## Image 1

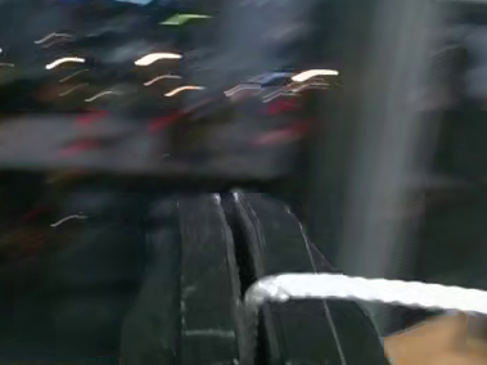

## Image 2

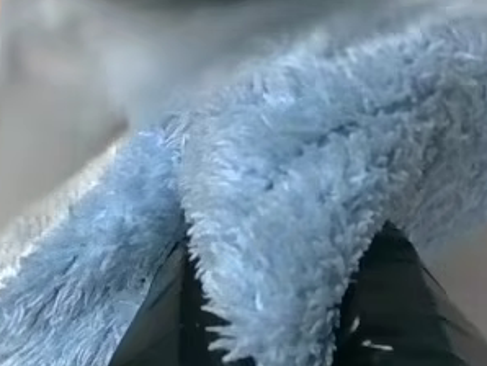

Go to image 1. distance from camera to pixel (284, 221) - 8.6 centimetres
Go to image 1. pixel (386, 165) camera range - 84.8 centimetres
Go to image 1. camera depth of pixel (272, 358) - 6.1 centimetres
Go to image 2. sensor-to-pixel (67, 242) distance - 8.5 centimetres
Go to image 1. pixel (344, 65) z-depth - 84.4 centimetres
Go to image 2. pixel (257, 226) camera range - 6.6 centimetres
